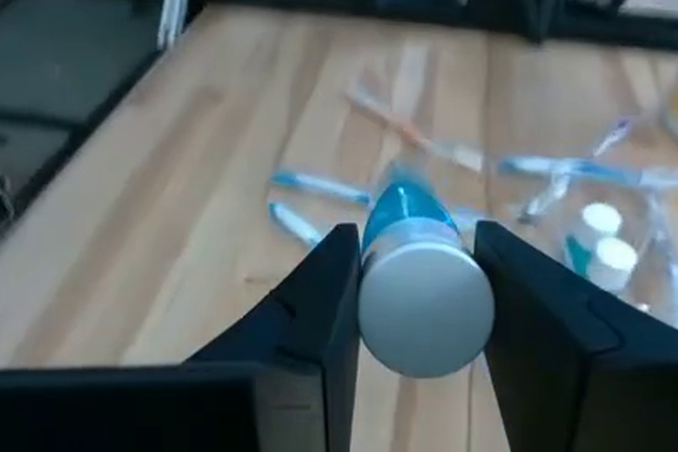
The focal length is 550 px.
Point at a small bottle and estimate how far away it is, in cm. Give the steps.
Position in the image: (427, 303)
Opposite edges: (362, 271), (482, 271)
Size in the image = 482 - 362 = 120 px
Actual size ~ 2.0 cm
Depth = focal length * actual size / size in the image = 550 * 2.0 / 120 = 9.2 cm
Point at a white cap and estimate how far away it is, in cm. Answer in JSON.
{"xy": [613, 263], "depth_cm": 30.6}
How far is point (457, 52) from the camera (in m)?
0.655
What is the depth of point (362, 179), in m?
0.485
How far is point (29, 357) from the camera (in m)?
0.351
